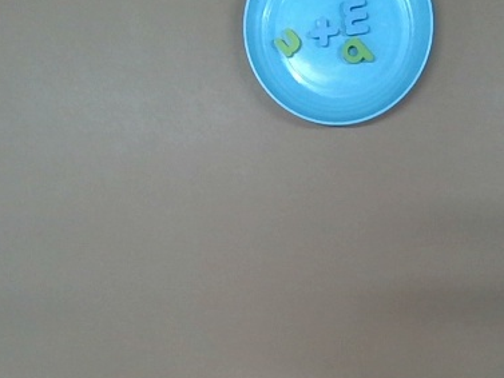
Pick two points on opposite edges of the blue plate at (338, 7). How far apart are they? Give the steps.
Actual size ≈ 19.9 cm
Edge pixels: (243, 26), (432, 26)
Size in the image = 432 − 243 = 189 px
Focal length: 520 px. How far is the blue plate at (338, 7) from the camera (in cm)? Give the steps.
Depth = focal length × actual size ÷ size in the image = 520 × 19.9 ÷ 189 = 54.8 cm
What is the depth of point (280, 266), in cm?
61.9
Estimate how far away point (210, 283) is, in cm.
62.6
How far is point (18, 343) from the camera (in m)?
0.650
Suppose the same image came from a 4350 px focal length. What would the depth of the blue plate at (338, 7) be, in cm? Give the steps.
Depth = focal length × actual size ÷ size in the image = 4350 × 19.9 ÷ 189 = 458.0 cm
